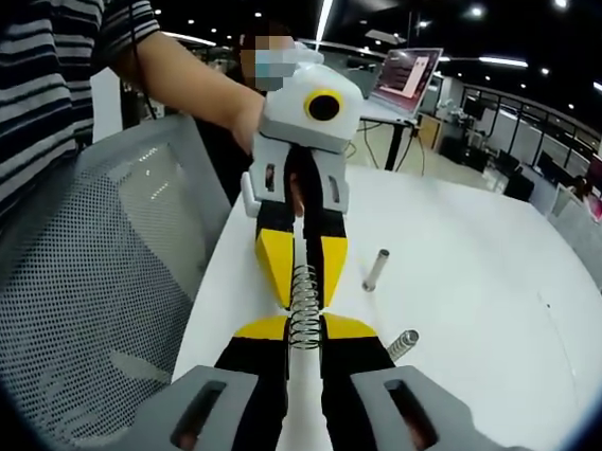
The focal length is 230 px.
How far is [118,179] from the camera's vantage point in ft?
0.56

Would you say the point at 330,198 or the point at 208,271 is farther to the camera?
the point at 208,271

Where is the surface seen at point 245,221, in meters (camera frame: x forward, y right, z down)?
(0.335, -0.084, -0.006)

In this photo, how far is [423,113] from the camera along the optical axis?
3.81 metres

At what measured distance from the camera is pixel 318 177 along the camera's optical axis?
17.6cm

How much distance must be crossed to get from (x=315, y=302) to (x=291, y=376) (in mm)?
92

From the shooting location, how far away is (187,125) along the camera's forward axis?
0.886 ft

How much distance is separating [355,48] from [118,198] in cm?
582.5

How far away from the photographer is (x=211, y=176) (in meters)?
0.33

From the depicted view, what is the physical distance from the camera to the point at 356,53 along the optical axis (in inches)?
159.03

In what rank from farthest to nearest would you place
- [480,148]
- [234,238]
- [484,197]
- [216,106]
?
[480,148]
[484,197]
[234,238]
[216,106]

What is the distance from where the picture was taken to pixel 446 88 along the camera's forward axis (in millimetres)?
3798

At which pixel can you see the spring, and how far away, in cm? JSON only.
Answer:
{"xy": [306, 305], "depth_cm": 12.7}

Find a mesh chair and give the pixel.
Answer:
[109, 287]

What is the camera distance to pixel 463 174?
329.4 cm

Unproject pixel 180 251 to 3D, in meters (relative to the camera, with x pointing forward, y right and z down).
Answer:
(0.246, -0.147, 0.032)

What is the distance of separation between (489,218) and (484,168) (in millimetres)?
4831

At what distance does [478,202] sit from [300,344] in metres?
0.69

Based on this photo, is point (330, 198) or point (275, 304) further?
point (275, 304)
